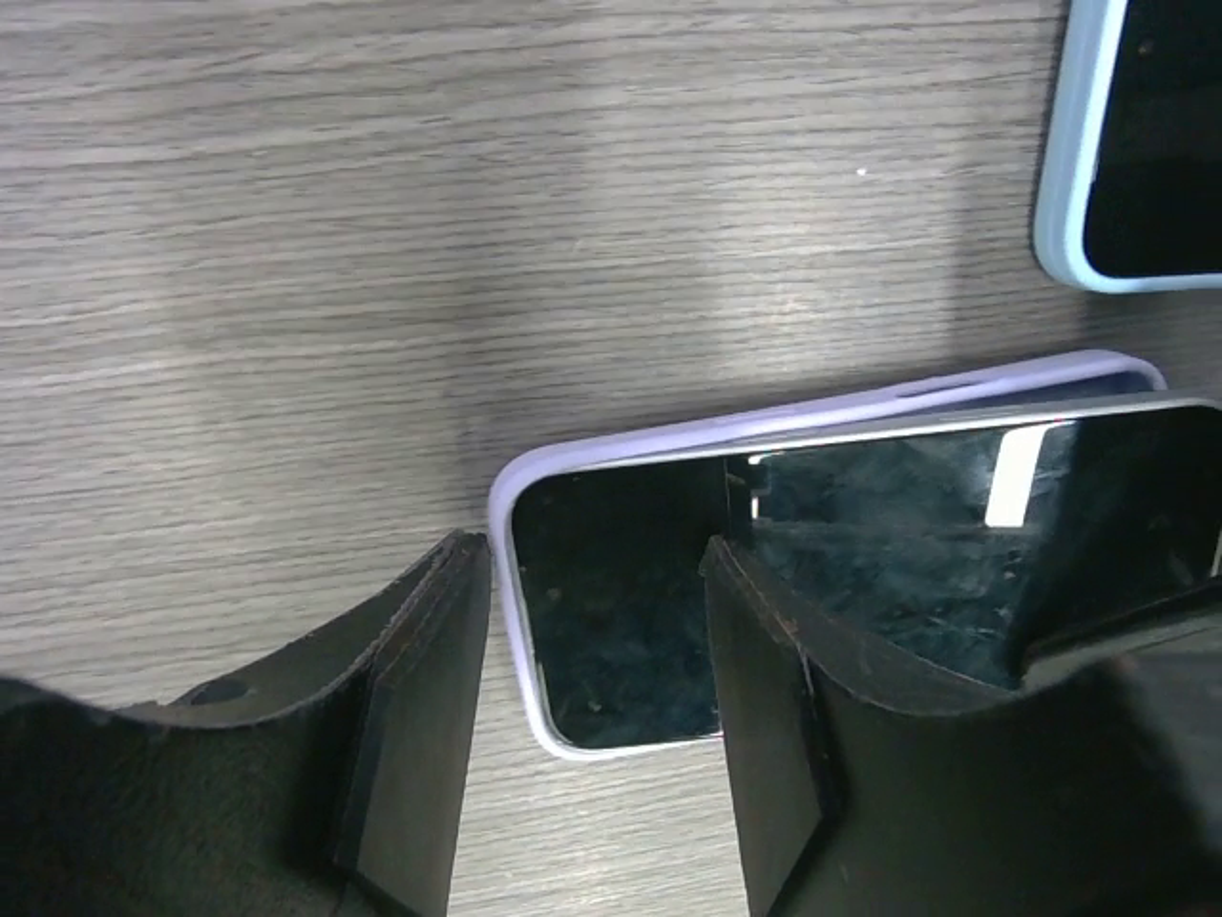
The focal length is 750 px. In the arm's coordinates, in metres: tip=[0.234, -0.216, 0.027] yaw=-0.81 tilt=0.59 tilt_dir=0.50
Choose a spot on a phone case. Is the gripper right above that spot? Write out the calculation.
Phone case: pixel (1083, 373)
Spot straight below the gripper: (594, 550)
Error right in the picture ~ 0.104 m
Error up in the picture ~ 0.034 m
Picture right, in the arm's axes = (cos(yaw), sin(yaw)) = (cos(-0.81), sin(-0.81)) = (0.689, -0.724)
Picture up, in the arm's axes = (-sin(yaw), cos(yaw)) = (0.724, 0.689)
Move = error right * picture right + error up * picture up = 0.104 * (0.689, -0.724) + 0.034 * (0.724, 0.689) = (0.096, -0.052) m
Target = tip + move = (0.234, -0.216) + (0.096, -0.052) = (0.330, -0.268) m
Length of the move = sqrt(0.096**2 + (-0.052)**2) = 0.109 m
Lined up (within 0.02 m)? 0.109 >= 0.02, so no
